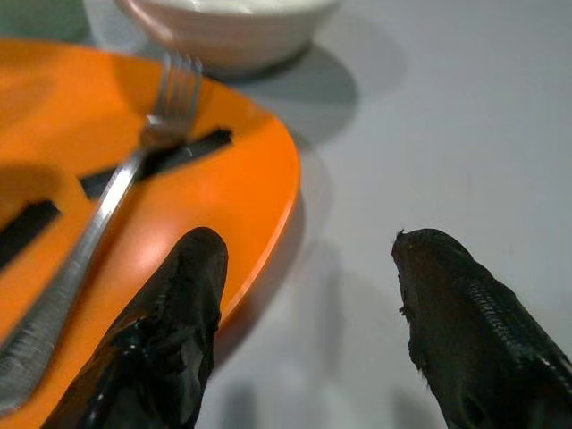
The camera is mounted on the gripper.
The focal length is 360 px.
**how much behind the surface at (9, 223) is the surface at (170, 155)
Roughly is fine.**
Around 31 mm.

**how much behind the surface at (150, 311) is the surface at (213, 60)
Roughly is fine.**
Around 140 mm.

**how much behind the surface at (198, 158) is the surface at (135, 47)
Roughly is fine.**
Around 64 mm.

**Tell me the distance from the camera to the surface at (463, 326). Roughly is fine.**
Around 68 mm.

**what's the real distance the surface at (198, 158) to the surface at (170, 155)
Roughly is fine.**
Around 15 mm.

